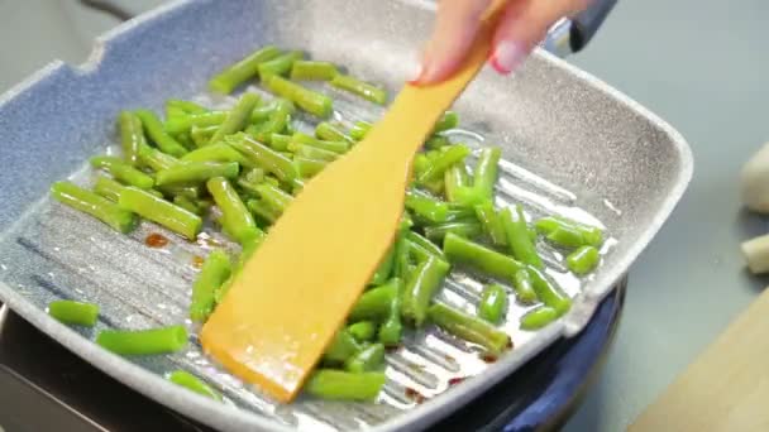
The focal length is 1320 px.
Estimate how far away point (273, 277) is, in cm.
54.4
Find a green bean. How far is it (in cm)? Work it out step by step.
Position in the image: (143, 340)
Opposite edges: (96, 342), (186, 339)
Apparent span = sqrt((186 - 96)**2 + (342 - 339)**2) = 90 px
True span ~ 3.7 cm
Distance = focal length * true span / apparent span = 1320 * 3.7 / 90 = 54.3 cm
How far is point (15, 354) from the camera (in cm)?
52.9
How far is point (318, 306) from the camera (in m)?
0.532
